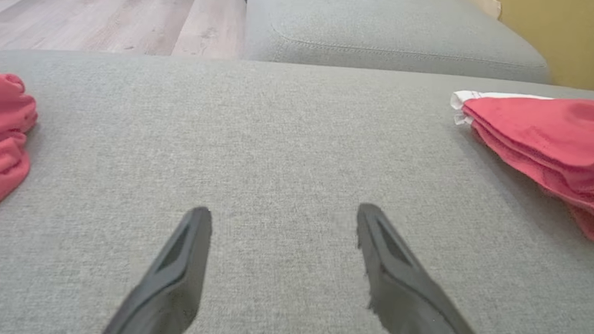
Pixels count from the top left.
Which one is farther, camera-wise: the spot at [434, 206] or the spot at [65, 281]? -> The spot at [434, 206] is further.
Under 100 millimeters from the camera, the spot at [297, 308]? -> No
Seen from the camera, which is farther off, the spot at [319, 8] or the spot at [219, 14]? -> The spot at [219, 14], I'd say.
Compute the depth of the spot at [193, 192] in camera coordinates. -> Depth: 233 millimeters.
